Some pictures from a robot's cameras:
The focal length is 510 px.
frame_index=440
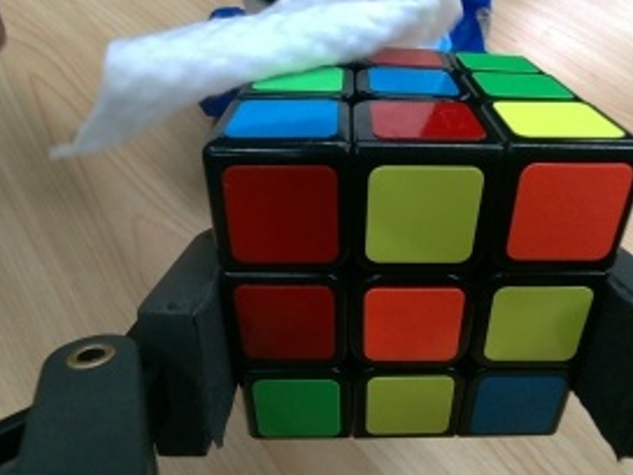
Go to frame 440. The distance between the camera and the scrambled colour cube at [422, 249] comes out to 2.9 in.
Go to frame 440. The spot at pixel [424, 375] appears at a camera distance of 3.3 in.
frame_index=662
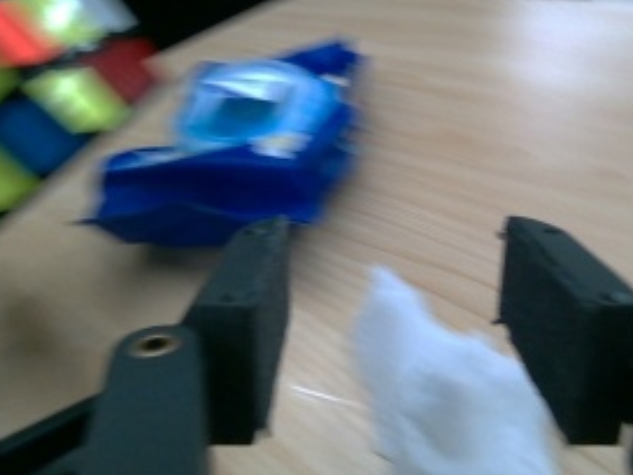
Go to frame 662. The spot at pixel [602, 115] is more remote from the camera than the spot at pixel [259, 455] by 4.2 in.
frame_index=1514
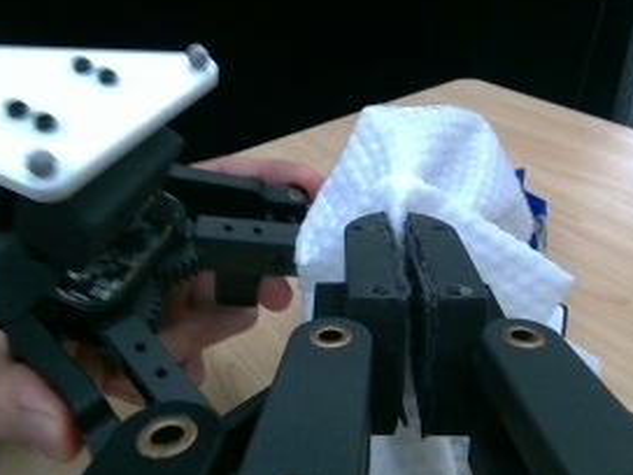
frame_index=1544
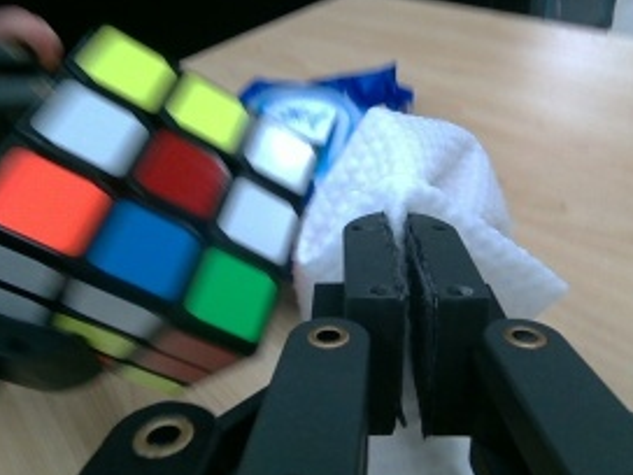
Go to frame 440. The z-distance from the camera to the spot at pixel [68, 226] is 7.8 in.
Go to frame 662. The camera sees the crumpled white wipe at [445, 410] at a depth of 6.5 in.
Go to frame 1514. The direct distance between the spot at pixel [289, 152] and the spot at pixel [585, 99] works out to 45.7 in.
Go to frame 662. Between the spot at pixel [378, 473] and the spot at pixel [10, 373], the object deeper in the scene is the spot at pixel [10, 373].
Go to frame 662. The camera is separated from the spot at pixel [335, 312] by 8.4 in.
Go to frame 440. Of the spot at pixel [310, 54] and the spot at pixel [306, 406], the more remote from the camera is the spot at pixel [310, 54].
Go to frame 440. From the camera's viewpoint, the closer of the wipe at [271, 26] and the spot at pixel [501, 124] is the spot at pixel [501, 124].
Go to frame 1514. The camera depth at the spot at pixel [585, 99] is 53.0 in.
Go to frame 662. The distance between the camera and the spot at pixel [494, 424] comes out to 6.2 in.
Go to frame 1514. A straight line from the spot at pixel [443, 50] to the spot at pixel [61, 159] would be 61.1 in long.
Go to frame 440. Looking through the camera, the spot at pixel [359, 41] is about 4.5 in away.
